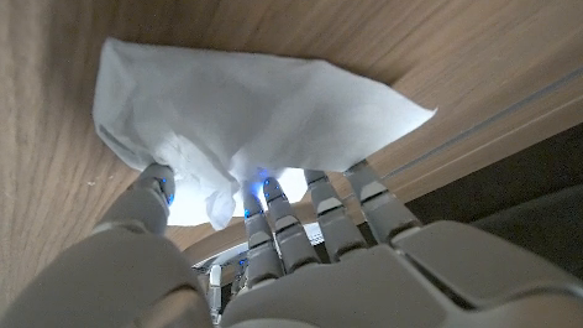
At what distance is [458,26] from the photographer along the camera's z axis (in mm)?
125

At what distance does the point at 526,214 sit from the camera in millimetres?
460

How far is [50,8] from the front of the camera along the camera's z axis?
2.49 inches

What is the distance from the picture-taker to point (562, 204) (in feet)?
1.439

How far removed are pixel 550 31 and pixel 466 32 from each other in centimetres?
6.0

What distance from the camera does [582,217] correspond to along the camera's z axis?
42.2 centimetres

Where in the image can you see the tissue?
(246, 120)

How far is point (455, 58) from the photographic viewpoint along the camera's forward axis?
14.4 centimetres

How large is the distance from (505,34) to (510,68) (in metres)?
0.042

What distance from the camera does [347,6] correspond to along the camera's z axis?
95 mm

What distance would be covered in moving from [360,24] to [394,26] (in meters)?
0.016

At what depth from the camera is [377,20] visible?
0.104m

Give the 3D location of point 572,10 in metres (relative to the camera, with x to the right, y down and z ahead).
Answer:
(0.128, -0.063, 0.147)

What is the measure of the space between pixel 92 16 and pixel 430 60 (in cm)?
13.2

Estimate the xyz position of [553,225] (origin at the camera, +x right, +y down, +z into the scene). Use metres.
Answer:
(0.381, 0.087, 0.437)
